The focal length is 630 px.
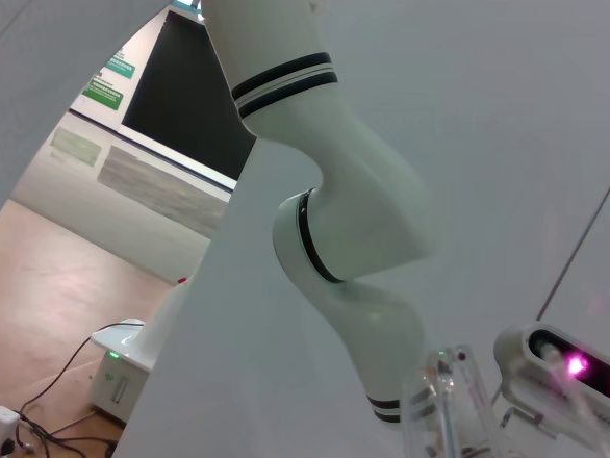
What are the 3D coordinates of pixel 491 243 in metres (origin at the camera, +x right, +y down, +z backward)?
(0.211, 0.016, -0.716)

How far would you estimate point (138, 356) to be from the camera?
2045 millimetres

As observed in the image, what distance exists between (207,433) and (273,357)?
132 mm

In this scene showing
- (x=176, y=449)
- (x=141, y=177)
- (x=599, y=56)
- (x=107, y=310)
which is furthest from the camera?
(x=141, y=177)

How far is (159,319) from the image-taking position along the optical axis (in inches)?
81.92

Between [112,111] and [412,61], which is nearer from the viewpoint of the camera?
[412,61]

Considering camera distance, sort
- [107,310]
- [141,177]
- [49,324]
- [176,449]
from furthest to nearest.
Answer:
[141,177]
[107,310]
[49,324]
[176,449]

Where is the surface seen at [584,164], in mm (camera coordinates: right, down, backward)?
(304, -70, -693)

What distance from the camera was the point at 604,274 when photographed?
2.247 ft

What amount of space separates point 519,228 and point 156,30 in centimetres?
608.0

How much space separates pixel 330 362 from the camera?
2.492ft

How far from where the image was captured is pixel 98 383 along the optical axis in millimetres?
2098

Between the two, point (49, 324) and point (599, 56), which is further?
point (49, 324)

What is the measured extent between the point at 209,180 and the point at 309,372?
5.439m

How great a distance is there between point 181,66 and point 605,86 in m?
5.831

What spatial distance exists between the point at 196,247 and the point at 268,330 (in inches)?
150.58

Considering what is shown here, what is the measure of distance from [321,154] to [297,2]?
0.100 meters

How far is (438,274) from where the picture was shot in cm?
73.1

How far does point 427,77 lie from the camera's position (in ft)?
2.413

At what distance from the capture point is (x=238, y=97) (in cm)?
42.6

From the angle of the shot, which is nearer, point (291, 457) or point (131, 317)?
point (291, 457)

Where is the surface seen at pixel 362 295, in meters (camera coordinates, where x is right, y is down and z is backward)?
(0.044, 0.051, -0.482)

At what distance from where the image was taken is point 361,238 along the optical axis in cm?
42.9
